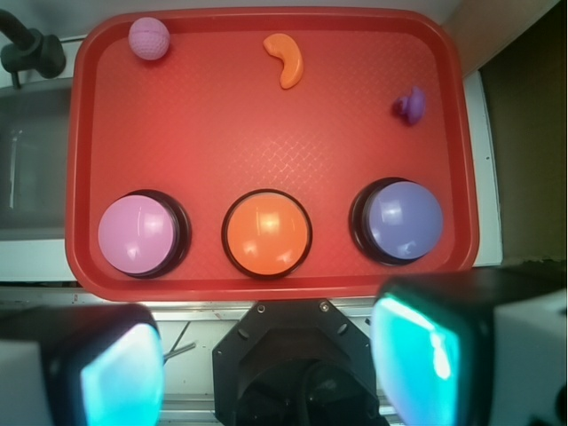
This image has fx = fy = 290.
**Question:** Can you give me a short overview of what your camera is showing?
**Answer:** A red tray holds three round domed buttons in a row, coloured pink, orange and purple. Further back on the tray are a small pinkish textured ball, an orange curved piece and a small purple object. Part of a grey sink and a dark faucet are visible at the left, and parts of the gripper show along the bottom.

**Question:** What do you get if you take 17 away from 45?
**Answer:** 28

**Question:** I need to know which is nearer the camera, the spot at pixel (257, 60) or the orange button at (267, 232). Answer in a sentence.
**Answer:** Pretty sure it's the orange button at (267, 232).

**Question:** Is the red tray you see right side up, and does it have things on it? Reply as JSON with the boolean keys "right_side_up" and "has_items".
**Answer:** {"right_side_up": true, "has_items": true}

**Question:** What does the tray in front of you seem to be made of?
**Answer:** Textured plastic

